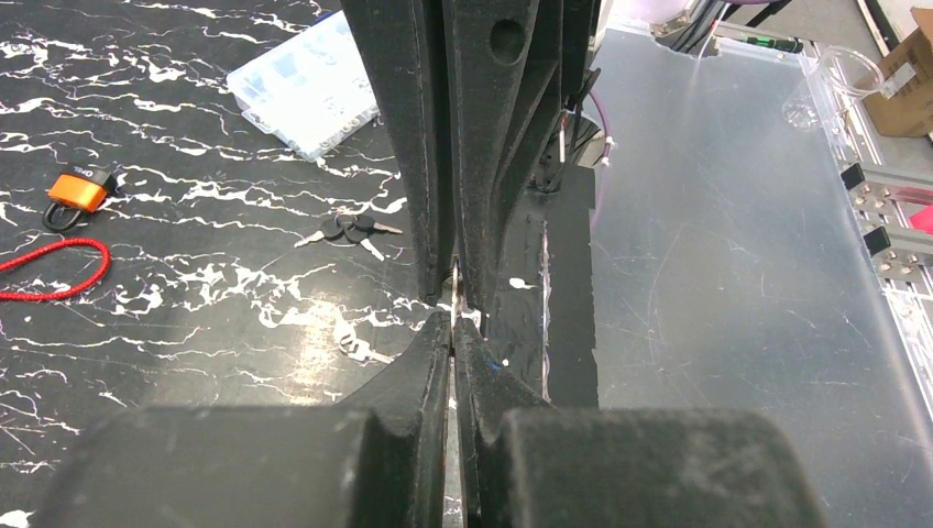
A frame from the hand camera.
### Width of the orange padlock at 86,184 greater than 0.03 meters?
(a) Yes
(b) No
(a) Yes

